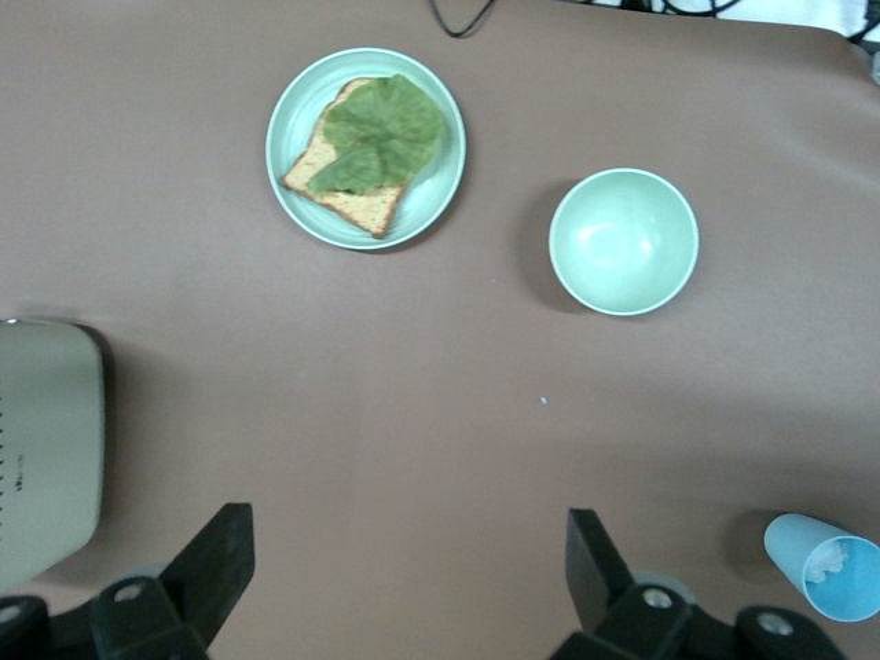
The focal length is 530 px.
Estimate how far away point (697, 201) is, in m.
0.535
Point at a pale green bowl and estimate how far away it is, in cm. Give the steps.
Pixel: (624, 237)
Opposite edges: (549, 242), (697, 242)
Apparent span = 697 - 549 = 148 px
True span ≈ 13.5 cm
Distance from the camera = focal length × true span / apparent span = 530 × 13.5 / 148 = 48.3 cm
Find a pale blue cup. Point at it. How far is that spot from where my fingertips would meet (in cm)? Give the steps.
Where the fingertips would meet: at (410, 537), depth ≈ 16.4 cm
Pale blue cup: at (799, 542), depth ≈ 48.4 cm
Ahead = object depth - fingertip depth = 48.4 - 16.4 = 32.0 cm
Right of the fingertips ≈ 33.6 cm
Down from the fingertips ≈ 12.7 cm
Straight-line distance = √(ahead² + right² + down²) = √(32.0² + 33.6² + 12.7²) = 48.1 cm
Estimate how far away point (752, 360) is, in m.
0.537
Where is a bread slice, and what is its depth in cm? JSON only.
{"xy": [371, 212], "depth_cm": 53.0}
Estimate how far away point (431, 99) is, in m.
0.523
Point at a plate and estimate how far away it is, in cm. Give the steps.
Pixel: (319, 83)
Opposite edges: (365, 48), (365, 249)
Apparent span = 249 - 48 = 201 px
True span ≈ 20.1 cm
Distance from the camera = focal length × true span / apparent span = 530 × 20.1 / 201 = 53.0 cm
